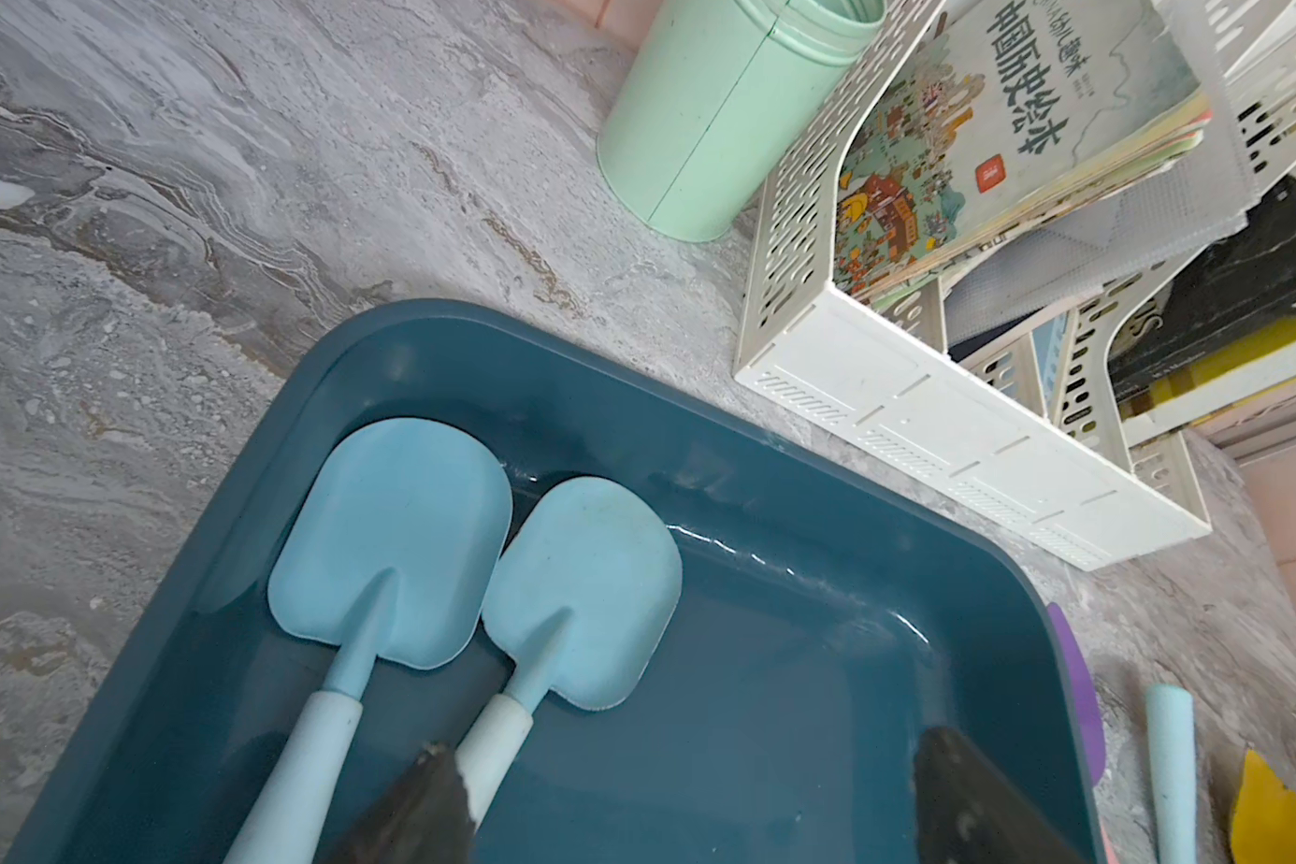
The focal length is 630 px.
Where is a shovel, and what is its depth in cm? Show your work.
Location: (586, 588)
Edge pixels: (484, 621), (626, 695)
Size in the image = sqrt((626 - 484)**2 + (695 - 621)**2) = 160 px
Real size ~ 6.4 cm
Depth = focal length * real size / size in the image = 630 * 6.4 / 160 = 25.2 cm
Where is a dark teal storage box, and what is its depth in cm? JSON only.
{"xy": [704, 814], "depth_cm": 25.7}
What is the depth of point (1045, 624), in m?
0.30
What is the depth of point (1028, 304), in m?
0.39
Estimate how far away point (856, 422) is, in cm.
38.3
